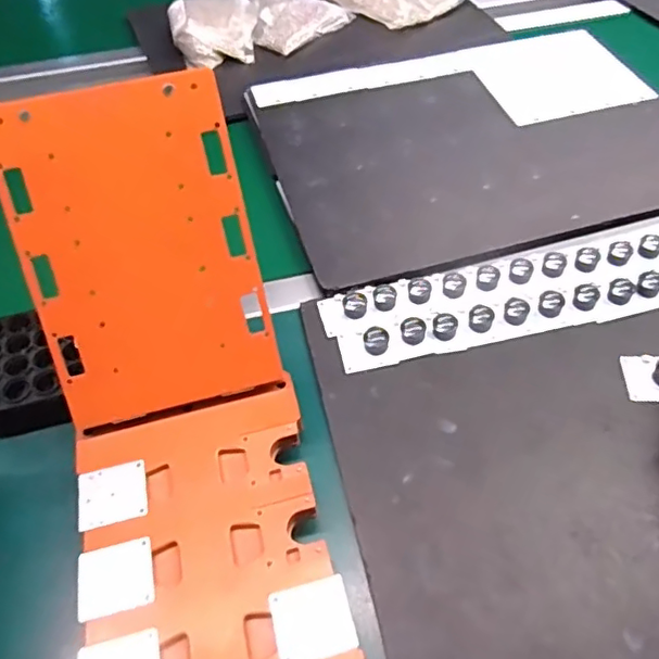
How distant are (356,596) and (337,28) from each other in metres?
0.773

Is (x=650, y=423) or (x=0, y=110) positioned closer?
(x=0, y=110)

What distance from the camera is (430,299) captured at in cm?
57.7

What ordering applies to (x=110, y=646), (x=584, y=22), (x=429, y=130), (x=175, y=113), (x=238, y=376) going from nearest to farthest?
1. (x=110, y=646)
2. (x=175, y=113)
3. (x=238, y=376)
4. (x=429, y=130)
5. (x=584, y=22)

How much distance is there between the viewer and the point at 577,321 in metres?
0.554

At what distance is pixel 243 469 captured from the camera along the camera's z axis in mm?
455

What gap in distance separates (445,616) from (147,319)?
293 mm

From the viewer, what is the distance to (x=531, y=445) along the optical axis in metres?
0.480

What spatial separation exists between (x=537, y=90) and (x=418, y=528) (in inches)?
22.78

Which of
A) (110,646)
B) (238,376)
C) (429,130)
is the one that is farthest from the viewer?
(429,130)

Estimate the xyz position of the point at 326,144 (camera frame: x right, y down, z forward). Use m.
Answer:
(-0.003, -0.215, 0.722)

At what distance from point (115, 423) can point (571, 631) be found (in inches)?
13.75

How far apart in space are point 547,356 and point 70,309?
0.386m

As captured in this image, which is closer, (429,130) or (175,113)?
(175,113)

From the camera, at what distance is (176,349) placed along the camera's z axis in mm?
469

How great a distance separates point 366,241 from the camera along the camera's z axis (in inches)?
24.49

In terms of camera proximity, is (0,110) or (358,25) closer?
(0,110)

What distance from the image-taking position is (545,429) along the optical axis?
0.489 m

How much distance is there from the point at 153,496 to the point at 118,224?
0.196m

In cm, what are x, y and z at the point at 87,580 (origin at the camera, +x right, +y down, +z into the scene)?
(-15.9, 16.5, 40.9)

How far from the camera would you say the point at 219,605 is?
398 mm

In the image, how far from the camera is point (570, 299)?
56.3 centimetres

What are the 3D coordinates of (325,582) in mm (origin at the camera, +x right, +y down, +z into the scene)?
(-2, 164, 401)
